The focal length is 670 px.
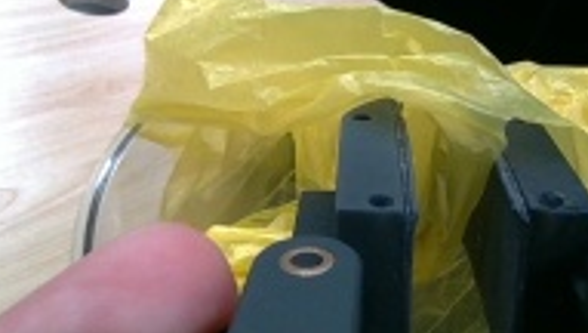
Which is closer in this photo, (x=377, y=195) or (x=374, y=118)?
(x=377, y=195)

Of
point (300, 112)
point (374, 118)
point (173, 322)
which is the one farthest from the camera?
point (300, 112)

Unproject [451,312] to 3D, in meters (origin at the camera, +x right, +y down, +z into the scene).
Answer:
(0.028, 0.025, 0.116)

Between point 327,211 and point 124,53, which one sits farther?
point 124,53

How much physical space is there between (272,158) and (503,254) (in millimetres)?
62

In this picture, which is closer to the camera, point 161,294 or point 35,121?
point 161,294

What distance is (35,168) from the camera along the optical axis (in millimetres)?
358

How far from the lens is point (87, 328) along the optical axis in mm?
70

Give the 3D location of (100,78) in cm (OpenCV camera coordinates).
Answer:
(-11.9, -5.5, 42.8)

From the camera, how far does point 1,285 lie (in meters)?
0.301

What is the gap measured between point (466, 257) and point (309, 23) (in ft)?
0.212

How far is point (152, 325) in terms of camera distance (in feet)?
0.232

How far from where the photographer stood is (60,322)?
7.1cm

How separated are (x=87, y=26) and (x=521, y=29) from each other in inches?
36.40

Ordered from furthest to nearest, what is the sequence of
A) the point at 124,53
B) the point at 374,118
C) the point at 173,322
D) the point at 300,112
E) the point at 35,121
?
the point at 124,53
the point at 35,121
the point at 300,112
the point at 374,118
the point at 173,322

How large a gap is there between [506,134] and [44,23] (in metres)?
0.422

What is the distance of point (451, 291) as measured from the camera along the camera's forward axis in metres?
0.115

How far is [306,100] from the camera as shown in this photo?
13.0cm

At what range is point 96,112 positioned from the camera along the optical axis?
40.3 cm

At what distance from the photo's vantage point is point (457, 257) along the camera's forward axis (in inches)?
4.45

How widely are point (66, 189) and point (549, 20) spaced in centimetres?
100.5

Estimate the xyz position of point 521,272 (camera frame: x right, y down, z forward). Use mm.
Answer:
(28, 13, 79)
